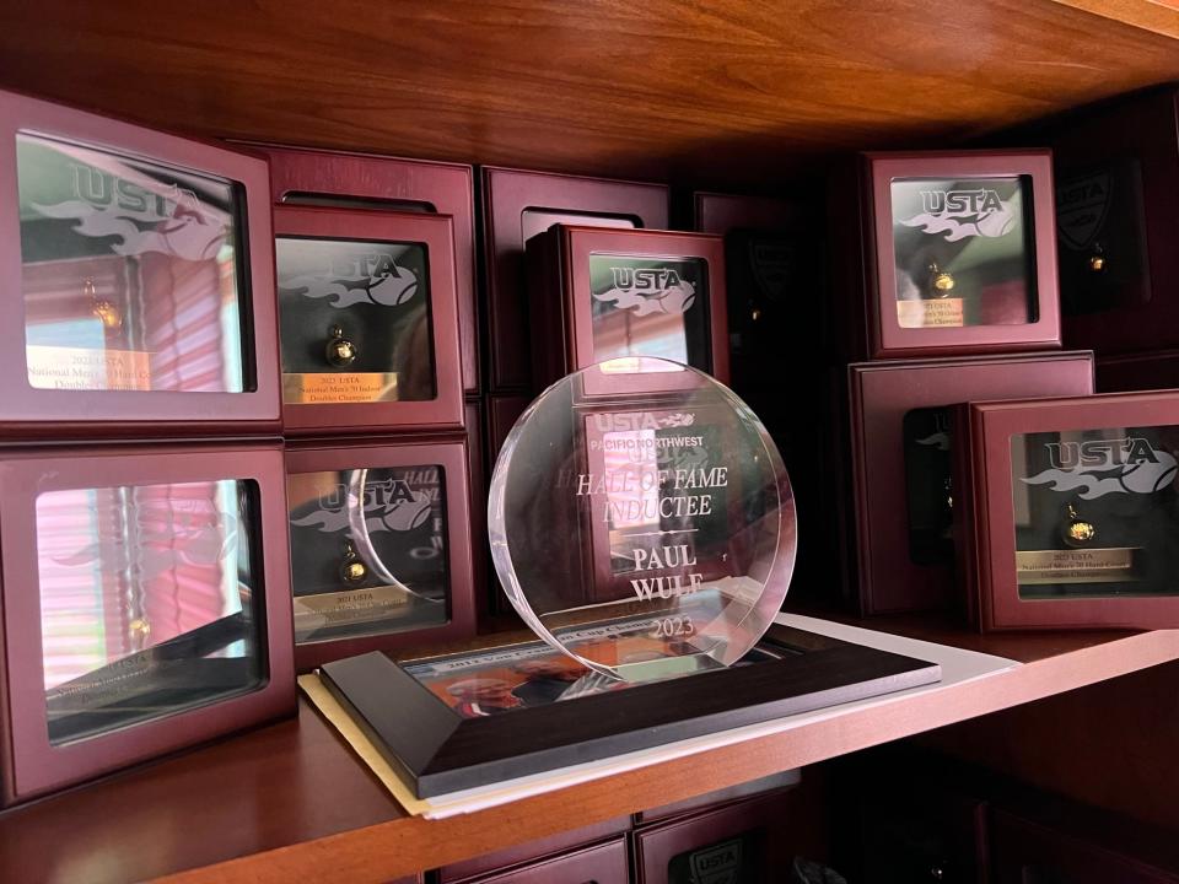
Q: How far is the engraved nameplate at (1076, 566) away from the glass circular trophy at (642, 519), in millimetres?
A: 263 millimeters
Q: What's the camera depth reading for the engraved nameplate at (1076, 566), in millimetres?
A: 687 millimeters
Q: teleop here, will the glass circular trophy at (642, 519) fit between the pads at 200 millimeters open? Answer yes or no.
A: yes
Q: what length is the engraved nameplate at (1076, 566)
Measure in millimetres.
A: 64 millimeters
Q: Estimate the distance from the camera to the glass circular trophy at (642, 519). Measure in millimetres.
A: 583 millimeters
